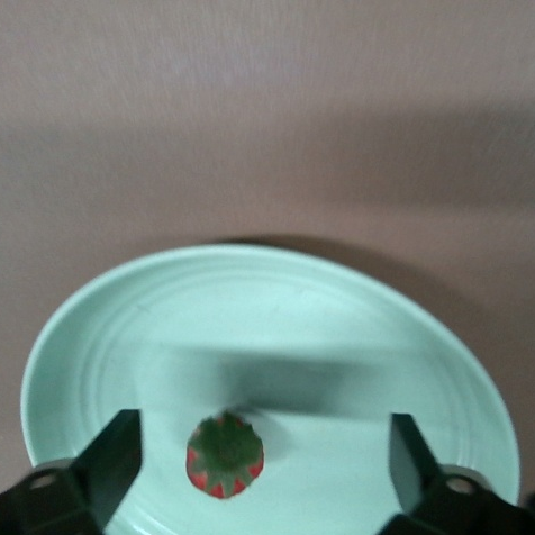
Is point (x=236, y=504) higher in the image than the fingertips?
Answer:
no
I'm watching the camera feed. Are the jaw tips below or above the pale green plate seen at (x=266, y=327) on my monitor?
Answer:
below
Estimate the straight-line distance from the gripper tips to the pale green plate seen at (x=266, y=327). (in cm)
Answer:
4.2cm
